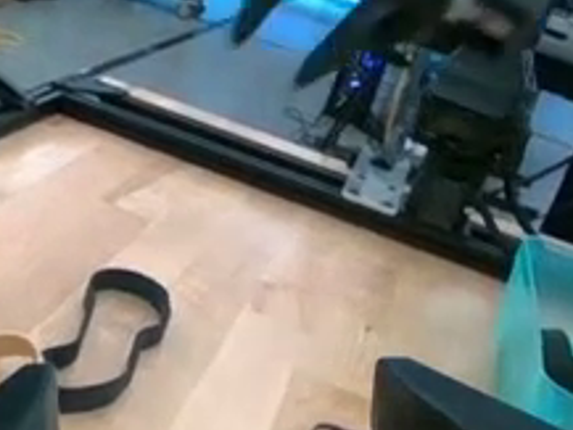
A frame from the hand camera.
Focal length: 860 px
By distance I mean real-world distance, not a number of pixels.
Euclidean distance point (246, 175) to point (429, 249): 170 mm
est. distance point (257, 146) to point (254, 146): 4 mm
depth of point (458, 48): 454 mm
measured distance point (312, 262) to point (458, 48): 255 mm
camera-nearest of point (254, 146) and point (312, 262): Point (312, 262)
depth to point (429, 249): 767 mm
